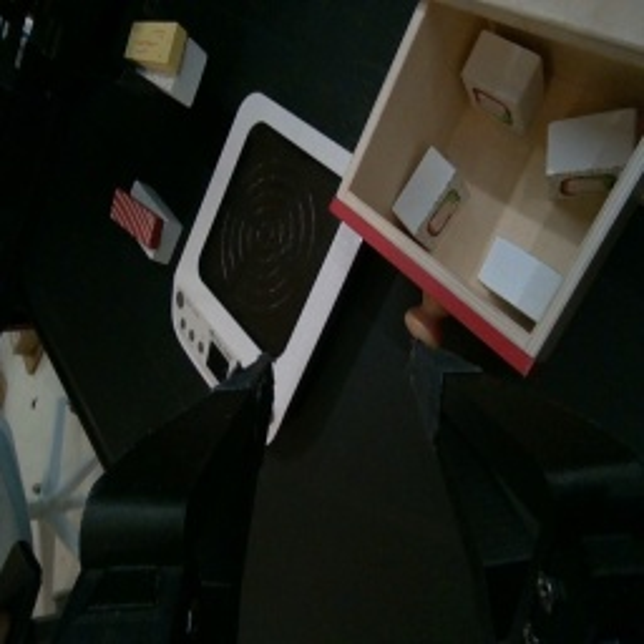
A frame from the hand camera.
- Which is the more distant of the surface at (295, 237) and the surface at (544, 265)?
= surface at (295, 237)
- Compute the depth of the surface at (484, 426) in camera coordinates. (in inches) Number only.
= 3.7
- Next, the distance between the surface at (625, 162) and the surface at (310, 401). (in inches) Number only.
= 9.1
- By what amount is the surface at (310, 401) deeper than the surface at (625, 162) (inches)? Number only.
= 5.0
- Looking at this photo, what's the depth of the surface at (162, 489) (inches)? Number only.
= 2.9
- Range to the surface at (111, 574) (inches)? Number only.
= 2.8
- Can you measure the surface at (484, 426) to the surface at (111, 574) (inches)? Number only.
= 3.2
